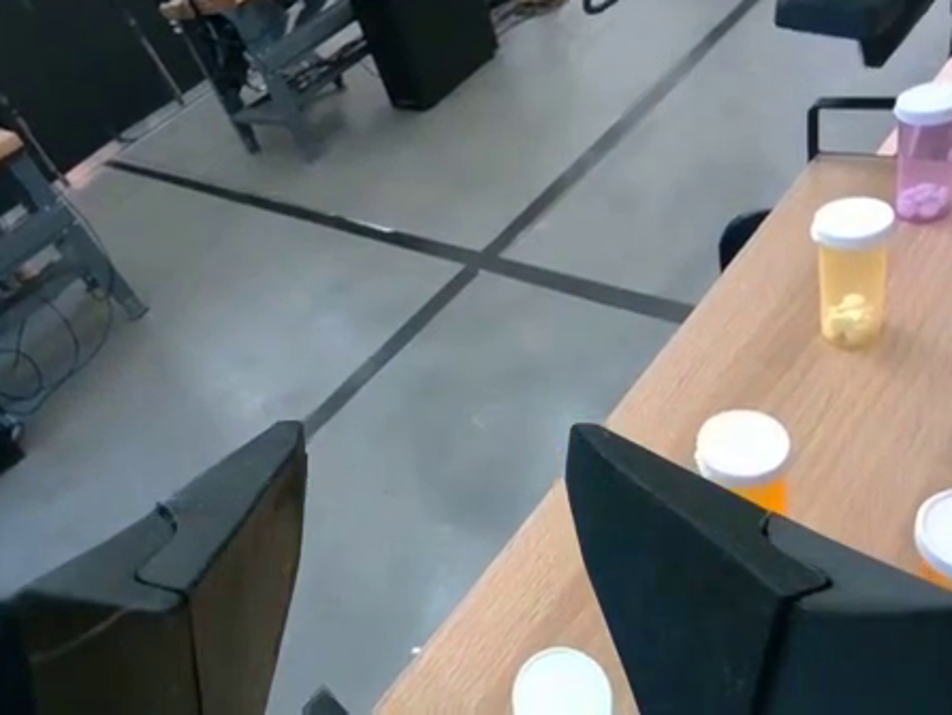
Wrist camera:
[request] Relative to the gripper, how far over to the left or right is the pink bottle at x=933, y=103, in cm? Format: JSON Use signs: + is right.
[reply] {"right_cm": 22.8}
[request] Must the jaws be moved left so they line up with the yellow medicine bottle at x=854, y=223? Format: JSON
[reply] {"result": false}
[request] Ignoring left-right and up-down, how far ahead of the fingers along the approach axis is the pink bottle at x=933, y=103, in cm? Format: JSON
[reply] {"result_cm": 21.9}
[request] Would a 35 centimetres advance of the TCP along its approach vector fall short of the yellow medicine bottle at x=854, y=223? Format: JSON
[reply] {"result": false}
